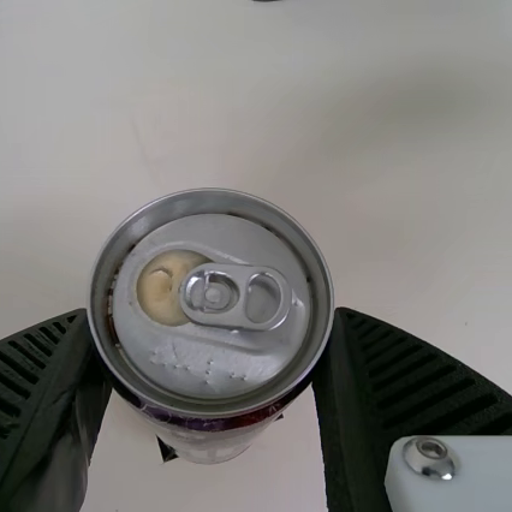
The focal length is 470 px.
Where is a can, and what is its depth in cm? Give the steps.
Pixel: (210, 305)
Edge pixels: (122, 397), (297, 222)
Apparent size = √((297 - 122)² + (397 - 222)²) = 247 px
Actual size ≈ 6.0 cm
Distance = focal length · actual size / apparent size = 470 · 6.0 / 247 = 11.4 cm
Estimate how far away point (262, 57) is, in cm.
36.3
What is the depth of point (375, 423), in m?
0.085
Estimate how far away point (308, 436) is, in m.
0.269
